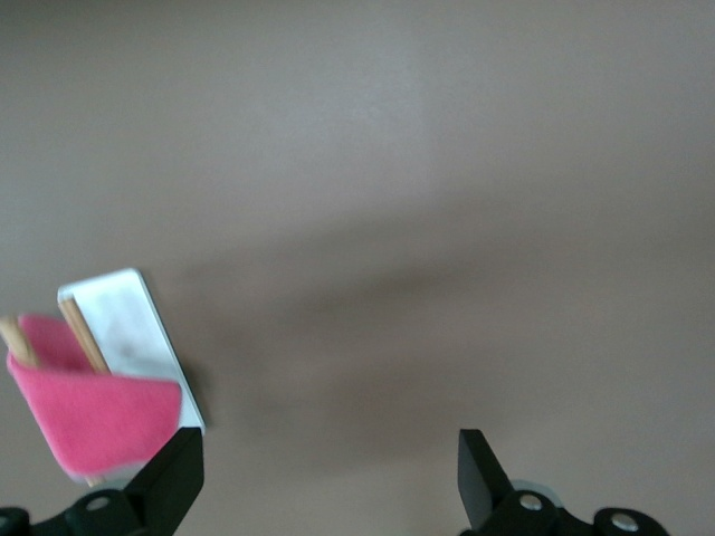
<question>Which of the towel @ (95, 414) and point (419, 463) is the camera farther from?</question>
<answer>Point (419, 463)</answer>
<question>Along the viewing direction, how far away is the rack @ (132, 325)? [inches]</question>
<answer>21.6 in</answer>
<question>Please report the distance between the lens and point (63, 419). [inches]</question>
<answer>17.1 in</answer>
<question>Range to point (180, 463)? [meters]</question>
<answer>0.130 m</answer>
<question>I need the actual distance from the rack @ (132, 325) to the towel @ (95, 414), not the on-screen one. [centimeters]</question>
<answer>13.1 cm</answer>
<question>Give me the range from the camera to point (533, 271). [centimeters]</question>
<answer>53.8 cm</answer>
